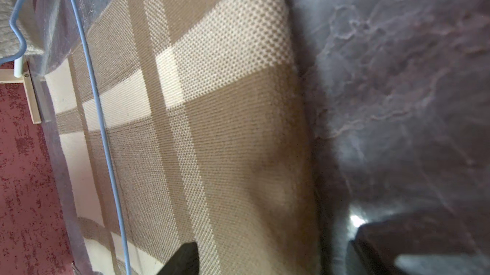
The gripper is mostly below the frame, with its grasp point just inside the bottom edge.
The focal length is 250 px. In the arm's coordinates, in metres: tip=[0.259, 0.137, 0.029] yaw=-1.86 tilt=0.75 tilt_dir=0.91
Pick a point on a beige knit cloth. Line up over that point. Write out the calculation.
Beige knit cloth: pixel (189, 37)
Where the gripper would land: (284, 245)
Error right in the picture ~ -0.065 m
Error up in the picture ~ 0.081 m
Picture right, in the arm's axes = (cos(yaw), sin(yaw)) = (cos(-1.86), sin(-1.86)) = (-0.285, -0.958)
Picture up, in the arm's axes = (-sin(yaw), cos(yaw)) = (0.958, -0.285)
Move = error right * picture right + error up * picture up = -0.065 * (-0.285, -0.958) + 0.081 * (0.958, -0.285) = (0.096, 0.039) m
Target = tip + move = (0.259, 0.137) + (0.096, 0.039) = (0.355, 0.176) m
Length of the move = sqrt(0.096**2 + 0.039**2) = 0.104 m
Lined up to begin with (within 0.02 m)? 0.104 >= 0.02, so no
